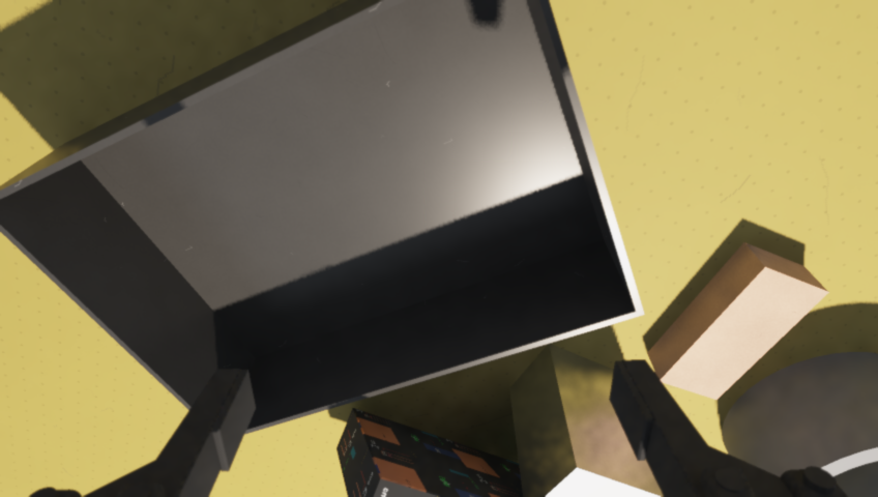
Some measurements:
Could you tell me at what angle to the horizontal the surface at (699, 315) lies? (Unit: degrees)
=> 90 deg.
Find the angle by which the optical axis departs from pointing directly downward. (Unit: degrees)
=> 34 deg.
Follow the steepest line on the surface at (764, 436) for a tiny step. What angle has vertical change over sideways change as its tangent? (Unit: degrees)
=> 90 deg.
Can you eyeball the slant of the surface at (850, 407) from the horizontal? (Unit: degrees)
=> 90 deg.
